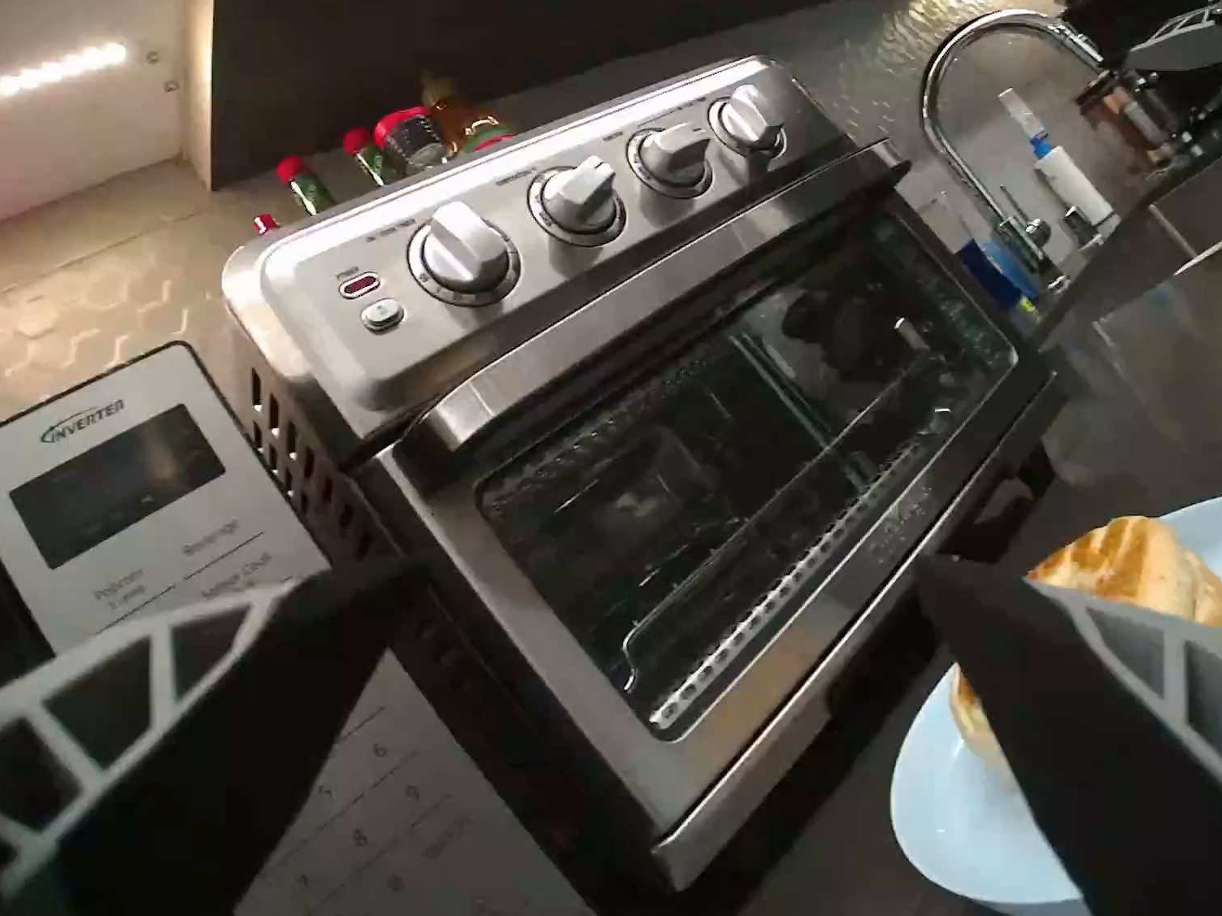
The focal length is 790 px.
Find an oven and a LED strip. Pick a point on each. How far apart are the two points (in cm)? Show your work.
Oven: at (671, 475), depth ~ 35.8 cm
LED strip: at (100, 55), depth ~ 53.3 cm
Gap across the image ~ 51.2 cm
Depth gap = 53.3 - 35.8 = 17.5 cm
Total distance = sqrt(gap across the image**2 + depth gap**2) = sqrt(51.2**2 + 17.5**2) = 54.1 cm
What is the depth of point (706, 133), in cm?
42.9
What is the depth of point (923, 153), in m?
1.276
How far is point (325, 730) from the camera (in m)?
0.089
